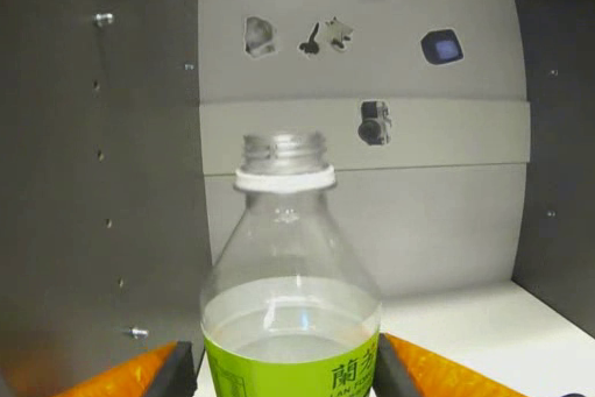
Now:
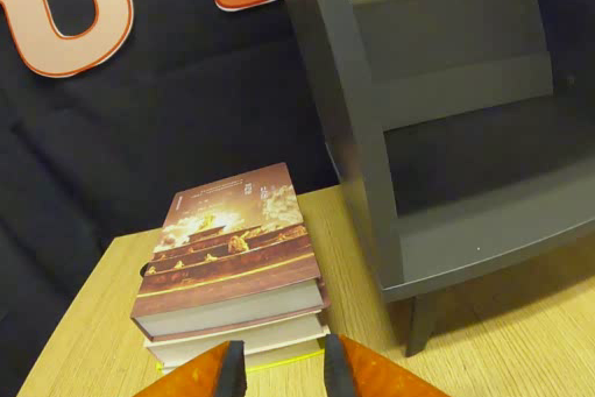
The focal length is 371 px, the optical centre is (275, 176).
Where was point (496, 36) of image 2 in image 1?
hidden
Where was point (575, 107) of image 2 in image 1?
out of view
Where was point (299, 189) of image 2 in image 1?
hidden
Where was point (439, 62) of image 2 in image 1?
hidden
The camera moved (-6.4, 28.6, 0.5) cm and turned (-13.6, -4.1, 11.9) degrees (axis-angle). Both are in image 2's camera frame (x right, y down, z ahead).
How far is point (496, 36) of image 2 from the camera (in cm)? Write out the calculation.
Match in image 1: hidden, so can't triangulate
Depth ~ 40.5 cm
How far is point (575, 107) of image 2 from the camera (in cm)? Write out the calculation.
Match in image 1: out of view, so can't triangulate
Depth ~ 36.5 cm
